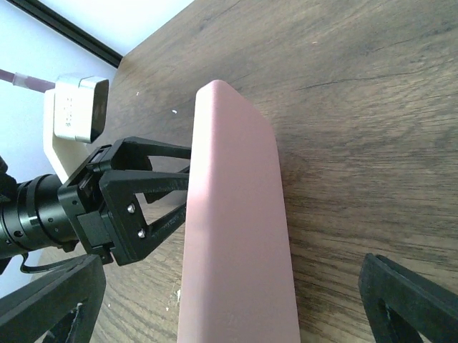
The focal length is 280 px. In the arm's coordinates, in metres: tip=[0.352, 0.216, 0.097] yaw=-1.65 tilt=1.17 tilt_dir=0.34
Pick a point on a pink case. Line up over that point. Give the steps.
Pink case: pixel (239, 296)
Spot straight below the gripper: (342, 298)
Gap right in the image ≈ -0.013 m
Gap up in the image ≈ -0.005 m
Image right, in the arm's axes = (cos(yaw), sin(yaw)) = (cos(-1.65), sin(-1.65)) = (-0.079, -0.997)
Image up, in the arm's axes = (-sin(yaw), cos(yaw)) = (0.997, -0.079)
Move = gap right × image right + gap up × image up = -0.013 × (-0.079, -0.997) + (-0.005) × (0.997, -0.079) = (-0.004, 0.013) m
Target = tip + move = (0.352, 0.216) + (-0.004, 0.013) = (0.348, 0.229) m
Length of the move = √((-0.004)² + 0.013²) = 0.014 m
Lined up before moving (within 0.02 m)? 0.014 < 0.02, so yes
